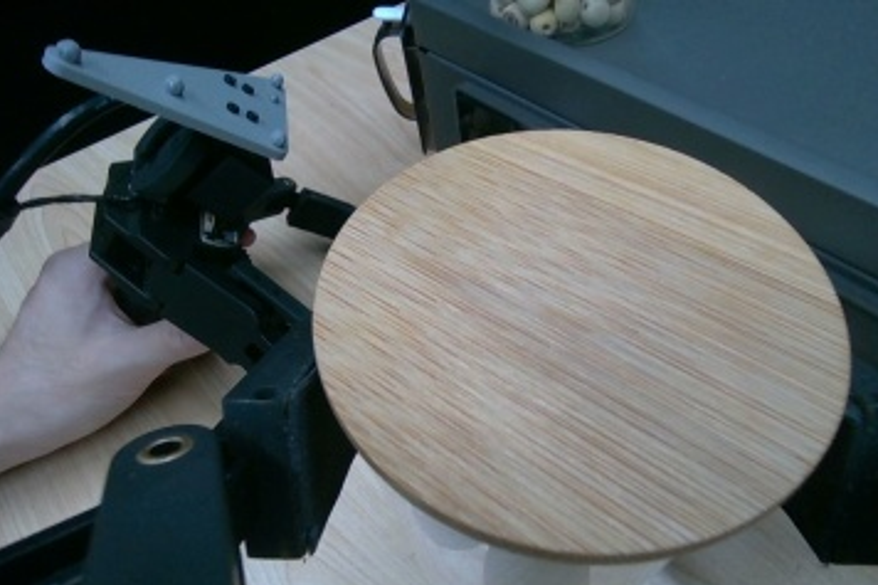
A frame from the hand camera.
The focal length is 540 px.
the round bamboo lid at pixel <580, 329> width estimate (m): 0.066
depth to the round bamboo lid at pixel <580, 329> (m): 0.066
